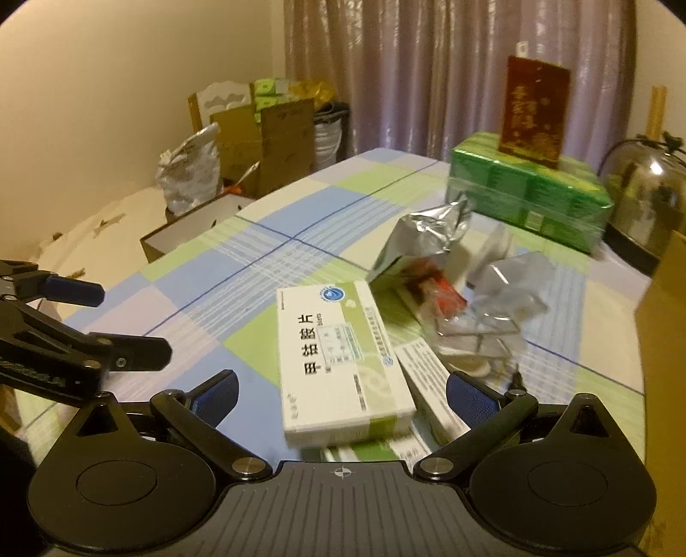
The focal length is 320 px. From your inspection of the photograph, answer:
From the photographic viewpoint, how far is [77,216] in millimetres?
1134

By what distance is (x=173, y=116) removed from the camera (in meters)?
1.306

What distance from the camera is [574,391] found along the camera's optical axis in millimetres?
219

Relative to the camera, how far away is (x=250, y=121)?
0.999 metres

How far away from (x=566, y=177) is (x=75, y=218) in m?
1.798

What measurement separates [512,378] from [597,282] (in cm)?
25.3

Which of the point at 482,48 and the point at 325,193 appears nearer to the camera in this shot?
the point at 325,193

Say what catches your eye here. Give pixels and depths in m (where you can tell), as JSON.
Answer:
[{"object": "clear plastic bag", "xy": [506, 291]}, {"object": "white medicine box", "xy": [339, 356], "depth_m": 0.188}, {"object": "silver foil pouch", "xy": [429, 232], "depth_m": 0.313}]

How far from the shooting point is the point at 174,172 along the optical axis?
95.7cm

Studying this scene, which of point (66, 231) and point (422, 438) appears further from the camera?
point (66, 231)

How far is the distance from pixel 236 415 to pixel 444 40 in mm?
1524

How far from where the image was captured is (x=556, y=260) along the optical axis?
36.9 centimetres

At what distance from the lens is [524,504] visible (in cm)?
4.1

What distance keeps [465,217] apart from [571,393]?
216 mm

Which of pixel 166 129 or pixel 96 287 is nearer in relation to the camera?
pixel 96 287

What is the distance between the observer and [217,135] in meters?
1.061

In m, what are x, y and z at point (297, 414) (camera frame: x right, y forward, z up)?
(-0.022, 0.158, -0.060)

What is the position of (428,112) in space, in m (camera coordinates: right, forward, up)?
(0.403, 1.257, 0.844)
